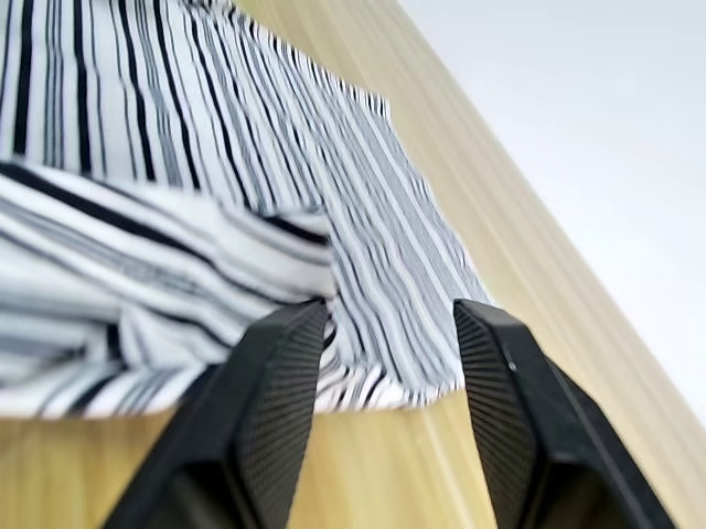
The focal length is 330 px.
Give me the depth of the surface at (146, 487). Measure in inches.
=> Close to 2 inches.
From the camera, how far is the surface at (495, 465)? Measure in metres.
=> Approximately 0.07 metres.
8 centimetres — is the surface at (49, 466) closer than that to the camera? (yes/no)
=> No.
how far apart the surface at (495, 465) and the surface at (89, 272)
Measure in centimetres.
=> It comes to 15 centimetres.
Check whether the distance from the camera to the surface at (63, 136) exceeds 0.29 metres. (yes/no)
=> No.
